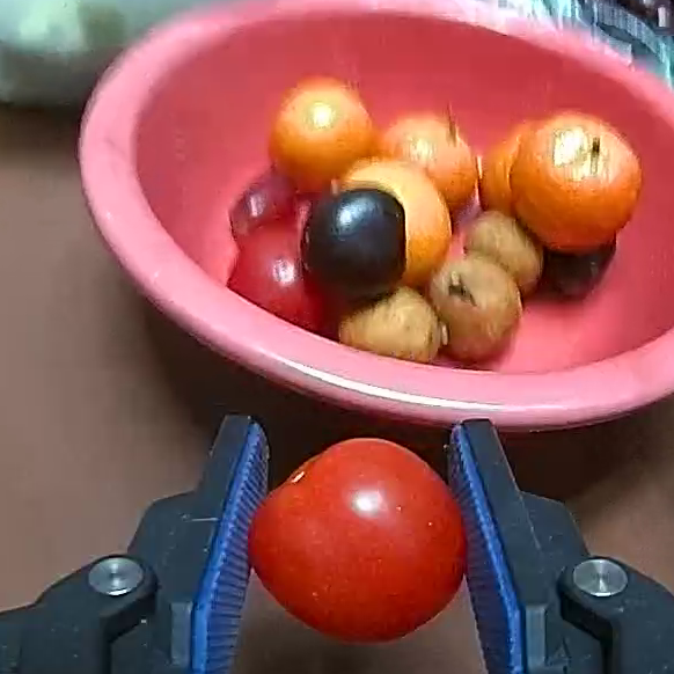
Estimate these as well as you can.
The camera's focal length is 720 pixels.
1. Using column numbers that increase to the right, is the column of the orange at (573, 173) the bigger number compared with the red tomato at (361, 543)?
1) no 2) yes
2)
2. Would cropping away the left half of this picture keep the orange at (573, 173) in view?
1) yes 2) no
1)
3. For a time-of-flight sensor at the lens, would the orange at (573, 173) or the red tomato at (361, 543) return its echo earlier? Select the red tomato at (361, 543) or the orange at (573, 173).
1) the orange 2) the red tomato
2)
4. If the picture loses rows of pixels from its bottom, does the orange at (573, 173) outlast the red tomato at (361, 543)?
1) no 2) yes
2)
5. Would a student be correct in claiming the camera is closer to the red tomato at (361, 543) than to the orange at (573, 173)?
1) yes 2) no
1)
